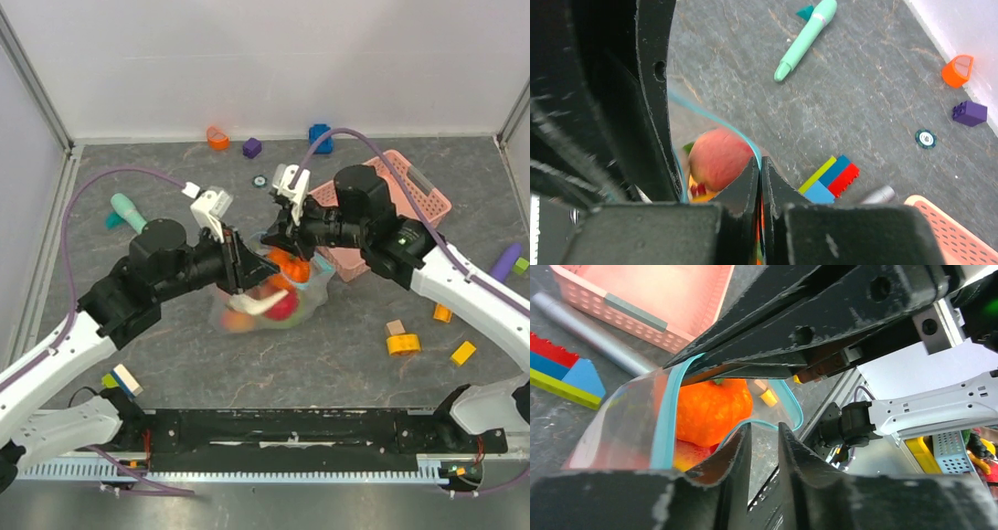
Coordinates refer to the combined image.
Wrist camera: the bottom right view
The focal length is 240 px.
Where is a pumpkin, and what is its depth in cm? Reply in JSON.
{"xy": [707, 410], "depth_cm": 17.4}
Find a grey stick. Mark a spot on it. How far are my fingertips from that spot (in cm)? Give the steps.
Where the fingertips would meet: at (764, 427), depth ~ 14.9 cm
Grey stick: at (591, 333), depth ~ 33.4 cm
Forward = object depth - fingertip depth = 33.4 - 14.9 = 18.5 cm
Right of the fingertips ~ -24.8 cm
Down from the fingertips ~ -10.9 cm
Straight-line distance = sqrt(forward**2 + right**2 + down**2) = sqrt(18.5**2 + (-24.8)**2 + (-10.9)**2) = 32.8 cm
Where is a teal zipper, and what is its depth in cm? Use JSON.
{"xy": [665, 417], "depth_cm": 10.0}
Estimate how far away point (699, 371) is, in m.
0.119
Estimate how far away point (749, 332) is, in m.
0.108
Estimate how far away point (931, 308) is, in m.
0.084
